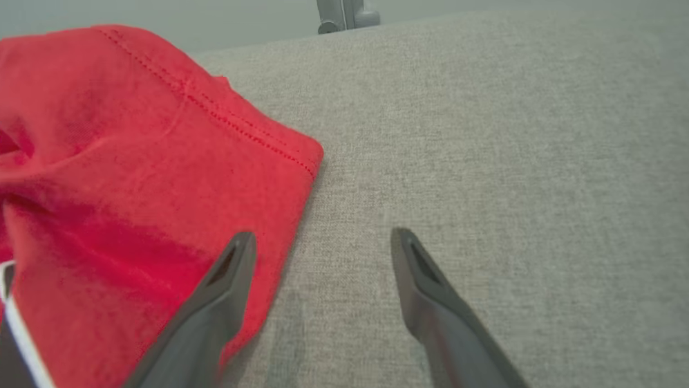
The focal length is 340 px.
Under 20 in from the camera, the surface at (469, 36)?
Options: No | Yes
Yes
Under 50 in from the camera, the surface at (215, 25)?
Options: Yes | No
Yes
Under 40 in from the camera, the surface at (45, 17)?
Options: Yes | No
Yes
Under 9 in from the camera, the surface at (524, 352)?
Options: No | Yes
Yes
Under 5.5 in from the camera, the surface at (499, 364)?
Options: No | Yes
Yes
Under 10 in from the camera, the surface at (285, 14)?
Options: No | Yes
No
